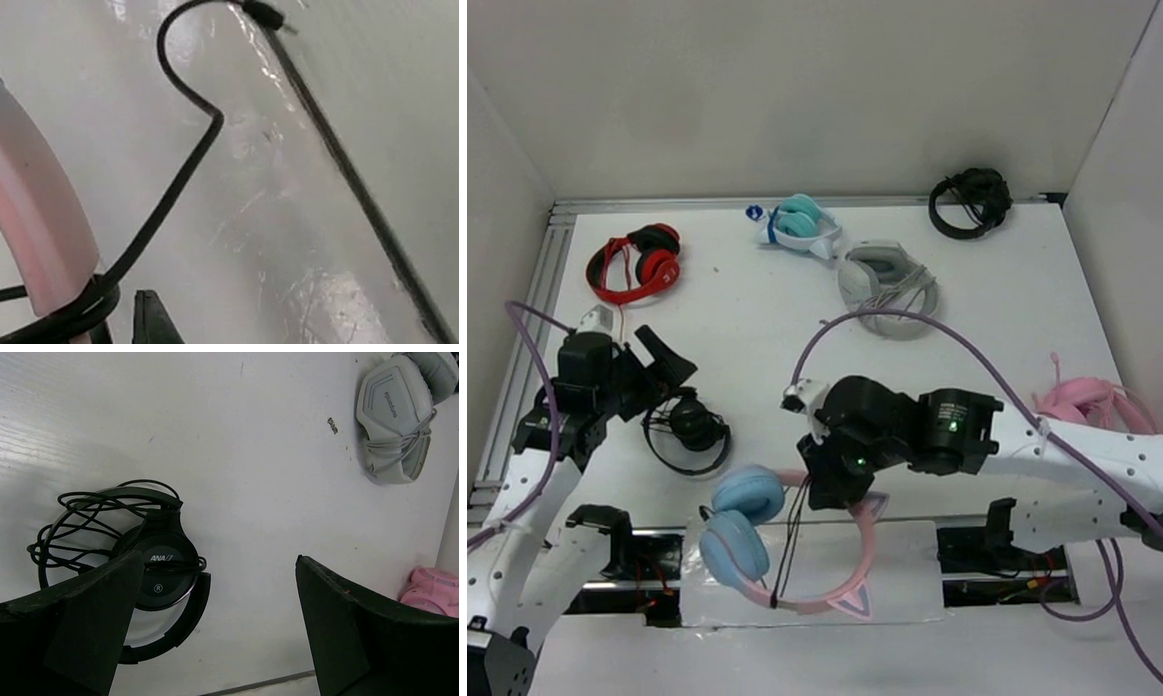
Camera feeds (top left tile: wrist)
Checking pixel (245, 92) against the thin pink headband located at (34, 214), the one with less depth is the thin pink headband located at (34, 214).
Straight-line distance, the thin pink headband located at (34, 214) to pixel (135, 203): 25.4 cm.
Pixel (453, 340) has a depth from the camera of 30.5 cm.
